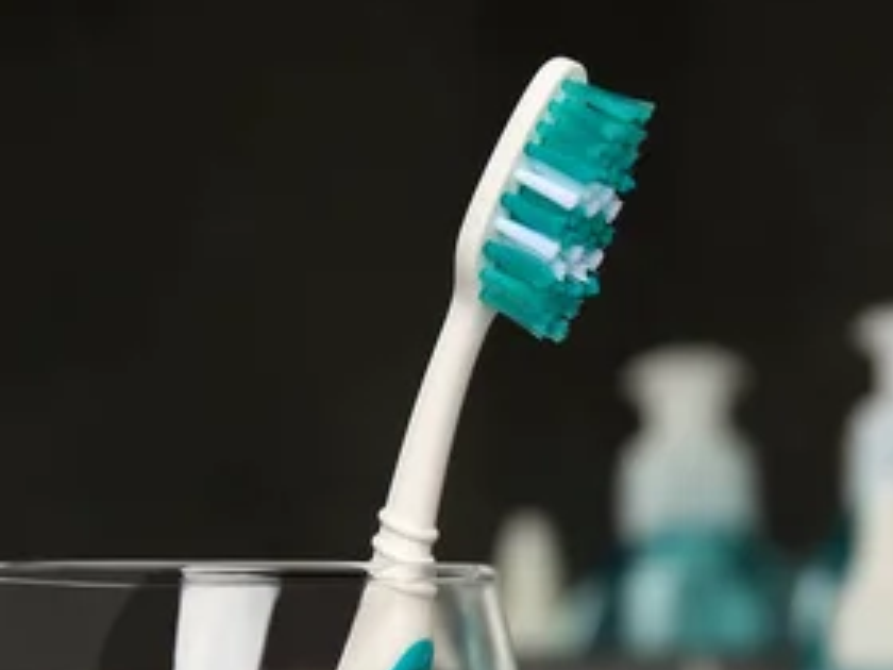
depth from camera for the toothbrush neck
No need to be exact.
49 centimeters.
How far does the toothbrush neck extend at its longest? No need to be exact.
4 centimeters.
